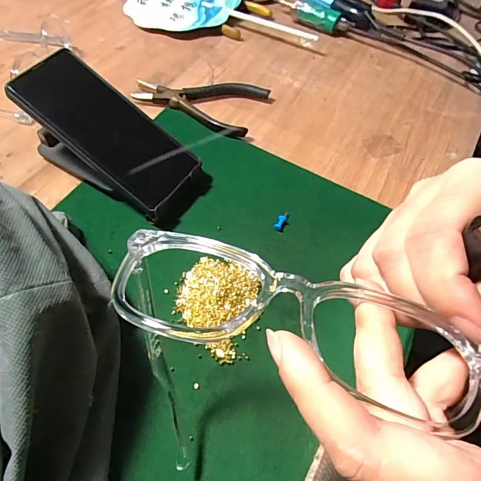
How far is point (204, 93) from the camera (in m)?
0.422
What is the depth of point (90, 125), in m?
0.331
